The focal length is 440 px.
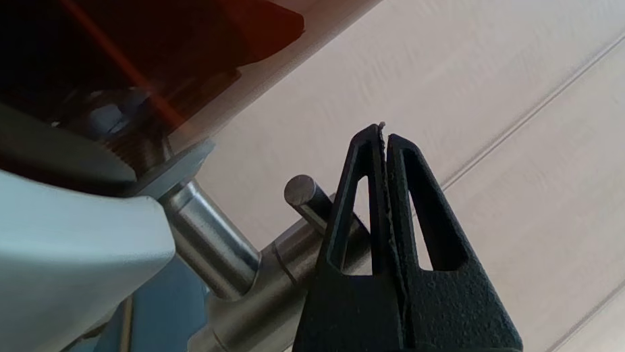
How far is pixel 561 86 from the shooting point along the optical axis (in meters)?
0.906

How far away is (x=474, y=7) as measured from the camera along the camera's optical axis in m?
0.877

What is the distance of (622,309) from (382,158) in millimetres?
1159

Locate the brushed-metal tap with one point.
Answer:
(245, 310)

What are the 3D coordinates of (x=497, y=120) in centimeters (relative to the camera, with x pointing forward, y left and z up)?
(91.3, -39.7, 11.9)

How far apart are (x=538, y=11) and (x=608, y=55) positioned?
188 mm

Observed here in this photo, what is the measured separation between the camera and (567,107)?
91.1 cm

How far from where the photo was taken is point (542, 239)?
953mm

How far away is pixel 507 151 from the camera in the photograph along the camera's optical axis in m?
0.923

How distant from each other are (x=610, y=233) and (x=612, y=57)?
0.394 m

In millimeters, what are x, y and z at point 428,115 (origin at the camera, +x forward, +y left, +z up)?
(911, -245, 128)

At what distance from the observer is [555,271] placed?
963mm

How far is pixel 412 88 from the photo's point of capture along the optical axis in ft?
2.958

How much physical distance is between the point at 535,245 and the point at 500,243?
8.3cm

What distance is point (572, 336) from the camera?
0.985 metres
